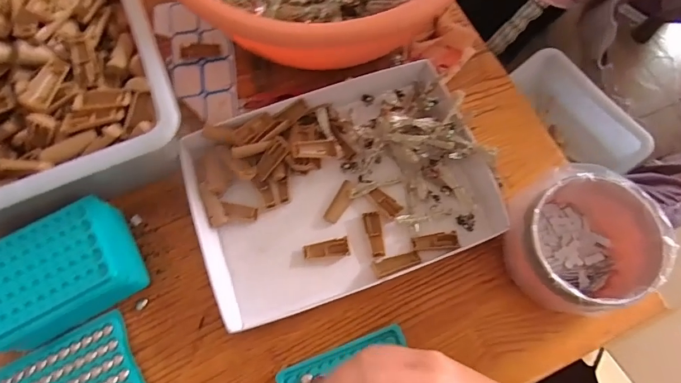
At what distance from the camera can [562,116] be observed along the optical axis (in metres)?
0.796

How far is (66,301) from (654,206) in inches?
20.93

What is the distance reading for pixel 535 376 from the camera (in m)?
0.412

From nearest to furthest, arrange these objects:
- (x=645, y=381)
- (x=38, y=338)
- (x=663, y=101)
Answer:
(x=38, y=338) < (x=645, y=381) < (x=663, y=101)

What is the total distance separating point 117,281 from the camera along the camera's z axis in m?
0.385

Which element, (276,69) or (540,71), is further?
(540,71)

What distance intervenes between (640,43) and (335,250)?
1.240m

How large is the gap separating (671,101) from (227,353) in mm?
1274

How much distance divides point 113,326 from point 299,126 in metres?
0.284

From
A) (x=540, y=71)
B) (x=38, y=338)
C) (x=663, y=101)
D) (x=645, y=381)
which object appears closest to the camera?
(x=38, y=338)

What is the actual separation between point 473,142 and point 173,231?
0.339 m

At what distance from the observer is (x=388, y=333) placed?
0.414 meters

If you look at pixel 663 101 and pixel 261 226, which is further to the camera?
pixel 663 101

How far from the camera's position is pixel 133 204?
18.13 inches

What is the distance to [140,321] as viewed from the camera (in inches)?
16.76

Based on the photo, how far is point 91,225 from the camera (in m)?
0.395

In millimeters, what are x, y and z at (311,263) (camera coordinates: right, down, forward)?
(-31, 75, 433)

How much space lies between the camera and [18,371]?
16.03 inches

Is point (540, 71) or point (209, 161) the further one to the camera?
point (540, 71)

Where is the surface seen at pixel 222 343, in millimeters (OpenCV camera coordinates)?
(-120, 155, 419)

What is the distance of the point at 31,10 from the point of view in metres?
0.370

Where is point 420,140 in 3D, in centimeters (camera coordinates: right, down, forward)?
(8.5, -5.4, 43.9)

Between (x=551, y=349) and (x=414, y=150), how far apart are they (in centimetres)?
24.5
